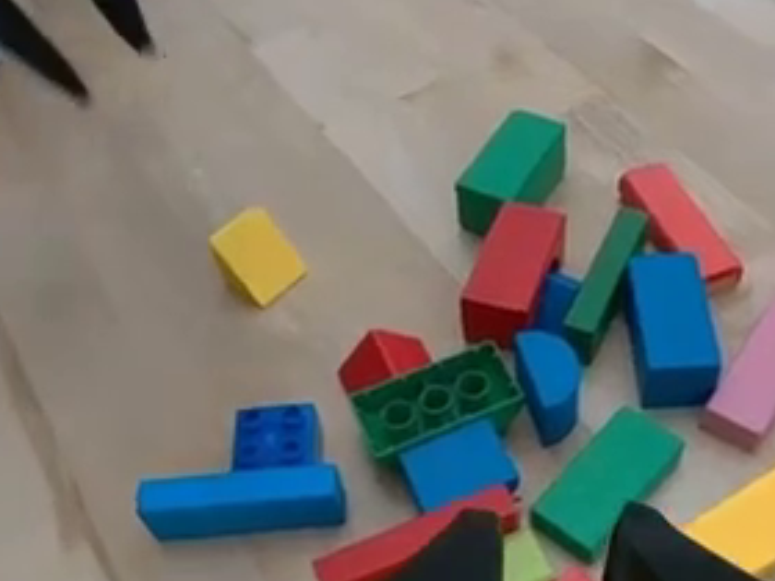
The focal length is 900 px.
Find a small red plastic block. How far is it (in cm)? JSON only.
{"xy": [524, 239], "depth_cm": 39.5}
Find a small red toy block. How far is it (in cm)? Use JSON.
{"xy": [391, 352], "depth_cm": 37.7}
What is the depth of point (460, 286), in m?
0.42
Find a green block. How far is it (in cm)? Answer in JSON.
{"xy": [629, 457], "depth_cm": 34.8}
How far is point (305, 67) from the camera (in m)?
0.52
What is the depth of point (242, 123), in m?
0.50
